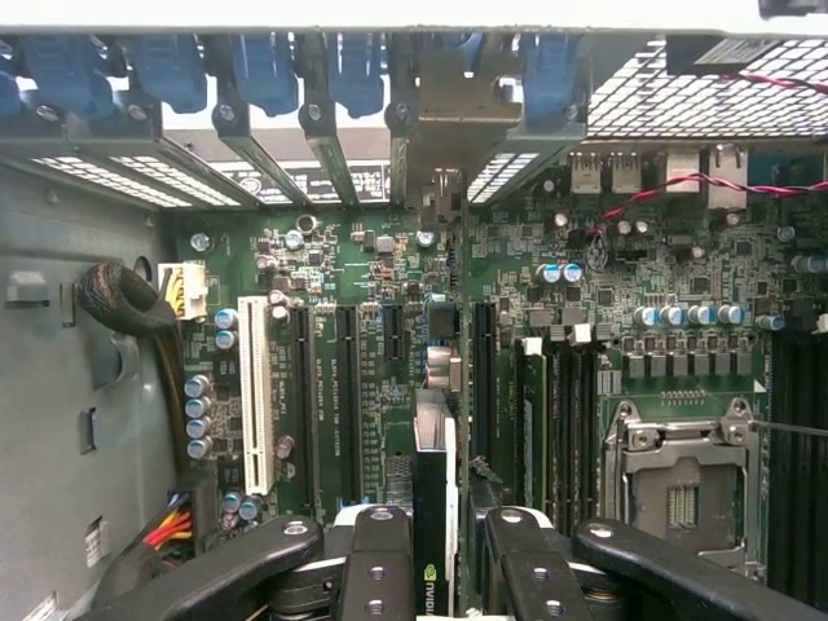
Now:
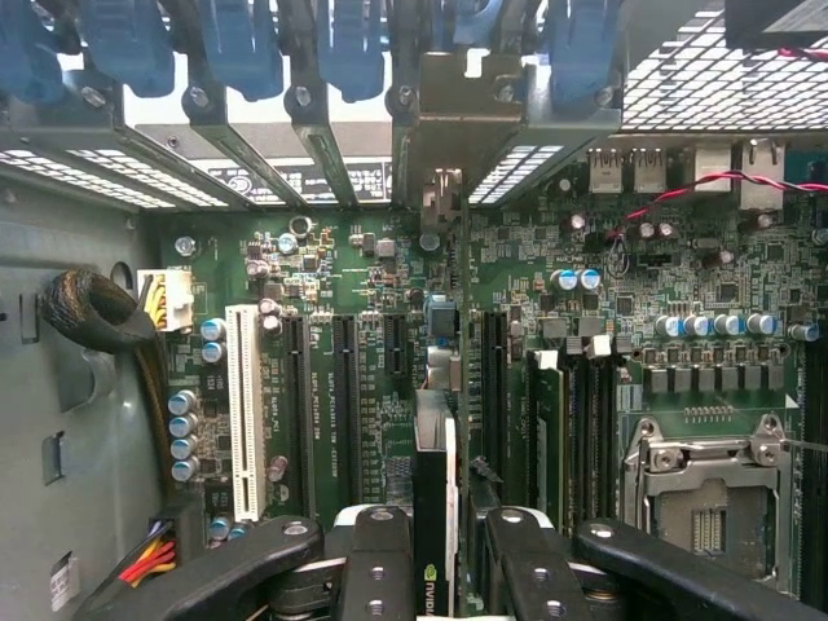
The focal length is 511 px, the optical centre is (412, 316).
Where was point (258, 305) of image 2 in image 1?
[267, 297]
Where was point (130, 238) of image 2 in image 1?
[149, 235]
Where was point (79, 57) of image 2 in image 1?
[125, 79]
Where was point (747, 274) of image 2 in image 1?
[718, 269]
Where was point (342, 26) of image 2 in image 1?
[348, 55]
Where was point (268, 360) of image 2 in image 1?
[276, 347]
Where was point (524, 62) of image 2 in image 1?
[502, 83]
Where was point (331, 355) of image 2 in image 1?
[334, 342]
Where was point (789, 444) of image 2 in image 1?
[757, 425]
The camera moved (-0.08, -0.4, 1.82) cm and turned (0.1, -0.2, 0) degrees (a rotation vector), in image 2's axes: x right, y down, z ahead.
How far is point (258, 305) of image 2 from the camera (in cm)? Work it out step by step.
Same point in image 1: (267, 297)
Lens distortion: small
Without the rotation = (267, 297) rotated by (-0.1, 0.2, 0) degrees = (269, 298)
Shift in x = 269 - 258 = 11 px
Pixels from centre = 269 - 412 = -143 px
Depth = (focal length * move right - pixels from centre * move ahead) / shift = (511 * (-0.08) - (-143) * 1.82) / 11 = (-40.88 - (-260.26)) / 11 = 219.38 / 11 = 19.9 cm
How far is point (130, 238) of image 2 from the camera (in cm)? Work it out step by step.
Same point in image 1: (149, 235)
Lens distortion: small
Without the rotation = (149, 235) rotated by (-0.1, 0.2, 0) degrees = (151, 236)
Shift in x = 151 - 130 = 21 px
Pixels from centre = 151 - 412 = -261 px
Depth = (focal length * move right - pixels from centre * move ahead) / shift = (511 * (-0.08) - (-261) * 1.82) / 21 = (-40.88 - (-475.02)) / 21 = 434.14 / 21 = 20.7 cm
